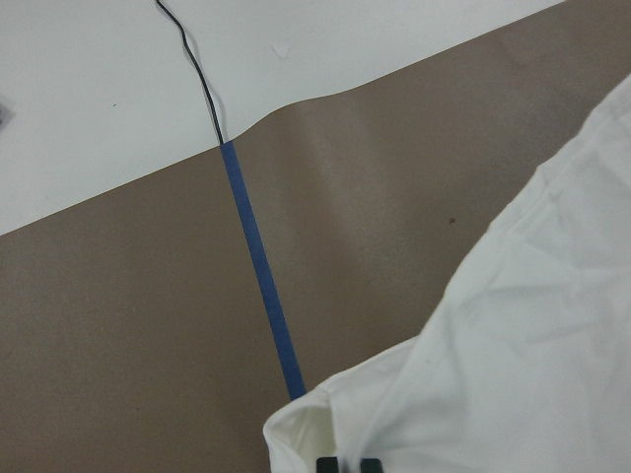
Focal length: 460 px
> what is distance between the point at (55, 109) and the point at (460, 45)
(Unit: inches) Leave out the unit.
17.3
> Distance to the point at (472, 74) exceeds distance to the point at (455, 278) by how much, in inches? Leave out the unit.
3.3
> Which sits closer to the camera, the point at (154, 457) or the point at (148, 116), in this frame?
point at (154, 457)
> Where along the depth axis is the point at (182, 209), counting from the camera, in inches? Leave out the unit.
12.5
> Is the point at (460, 45) nearer to the camera than the point at (55, 109), or the other way round?
point at (460, 45)
